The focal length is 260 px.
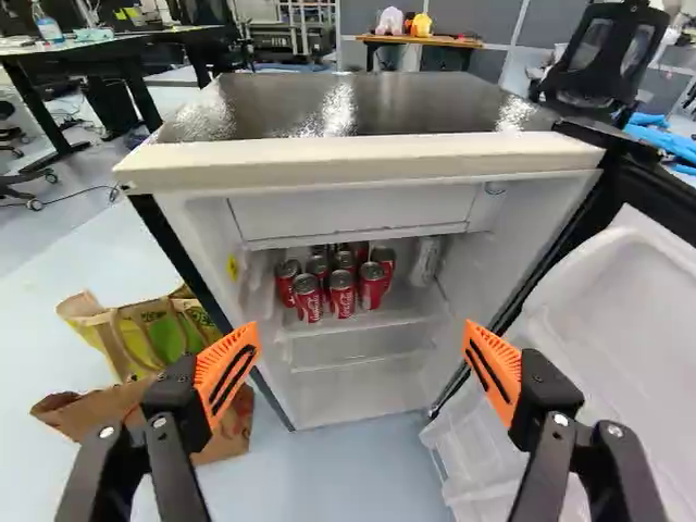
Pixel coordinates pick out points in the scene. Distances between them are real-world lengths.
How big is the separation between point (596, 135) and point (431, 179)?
0.17 metres

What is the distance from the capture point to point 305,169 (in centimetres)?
21.2

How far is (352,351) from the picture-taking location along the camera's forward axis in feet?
2.10

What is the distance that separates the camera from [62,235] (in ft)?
4.50

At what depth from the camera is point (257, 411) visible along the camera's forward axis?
2.615 ft

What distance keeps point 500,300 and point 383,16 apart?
112.29 inches

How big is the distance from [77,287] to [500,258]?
1635 mm

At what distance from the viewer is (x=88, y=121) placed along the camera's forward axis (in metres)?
2.73

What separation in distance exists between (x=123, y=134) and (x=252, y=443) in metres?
3.21

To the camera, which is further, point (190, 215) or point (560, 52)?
point (560, 52)

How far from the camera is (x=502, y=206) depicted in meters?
0.39

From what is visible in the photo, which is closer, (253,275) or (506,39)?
(253,275)

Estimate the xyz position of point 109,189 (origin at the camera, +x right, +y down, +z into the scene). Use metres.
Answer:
(-1.684, -0.549, 1.715)

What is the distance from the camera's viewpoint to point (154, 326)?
775 mm

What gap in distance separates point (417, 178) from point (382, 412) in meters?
0.76

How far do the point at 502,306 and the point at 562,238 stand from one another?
0.490ft

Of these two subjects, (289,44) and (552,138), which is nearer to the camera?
(552,138)

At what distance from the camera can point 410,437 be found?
2.487 ft

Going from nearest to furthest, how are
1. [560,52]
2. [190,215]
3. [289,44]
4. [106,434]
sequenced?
1. [106,434]
2. [190,215]
3. [560,52]
4. [289,44]

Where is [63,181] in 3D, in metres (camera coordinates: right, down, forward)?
(-2.139, -0.652, 1.808)

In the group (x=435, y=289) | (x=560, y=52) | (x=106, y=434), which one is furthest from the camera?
(x=560, y=52)

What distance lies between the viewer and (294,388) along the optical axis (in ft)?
2.28

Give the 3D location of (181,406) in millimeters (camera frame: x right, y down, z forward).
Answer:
(-75, 57, 108)
